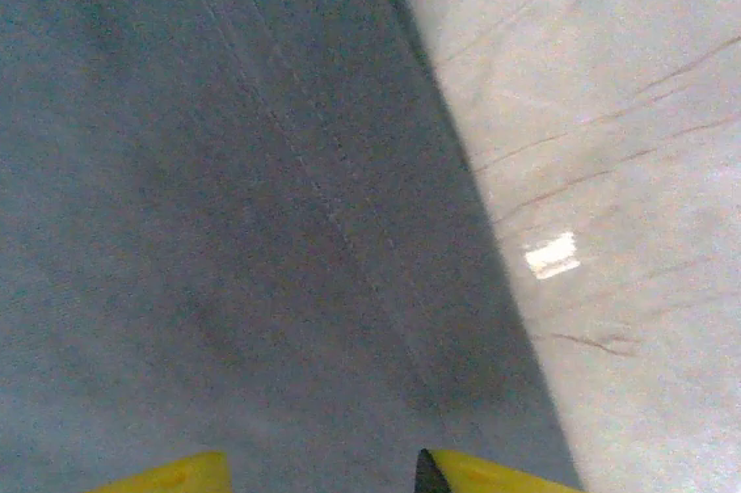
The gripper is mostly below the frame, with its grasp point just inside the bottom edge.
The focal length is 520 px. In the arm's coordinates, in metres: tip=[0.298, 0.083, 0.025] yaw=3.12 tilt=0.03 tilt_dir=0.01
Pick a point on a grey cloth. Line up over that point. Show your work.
Grey cloth: at (197, 230)
Going straight down, the gripper lands at: (325, 414)
Offset right in the image ≈ -0.022 m
Offset up in the image ≈ 0.042 m
Image right, in the arm's axes = (cos(yaw), sin(yaw)) = (cos(3.12), sin(3.12)) = (-1.000, 0.022)
Image up, in the arm's axes = (-sin(yaw), cos(yaw)) = (-0.022, -1.000)
Move = offset right × image right + offset up × image up = -0.022 × (-1.000, 0.022) + 0.042 × (-0.022, -1.000) = (0.021, -0.042) m
Target = tip + move = (0.298, 0.083) + (0.021, -0.042) = (0.319, 0.041) m
Distance to move = √(0.021² + (-0.042)²) = 0.047 m
Lined up before moving (within 0.02 m)? 0.047 ≥ 0.02, so no
